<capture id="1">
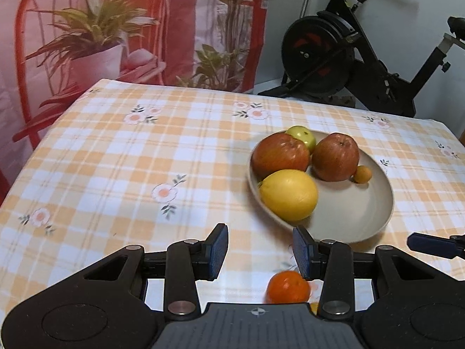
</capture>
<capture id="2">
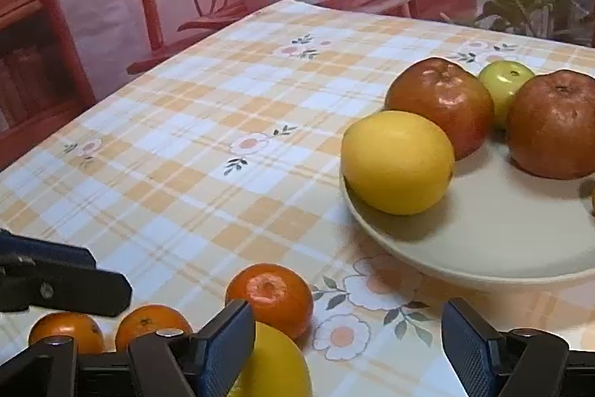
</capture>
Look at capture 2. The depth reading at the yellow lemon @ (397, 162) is 25.9 centimetres.
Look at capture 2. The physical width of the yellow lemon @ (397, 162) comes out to 6.1 centimetres.
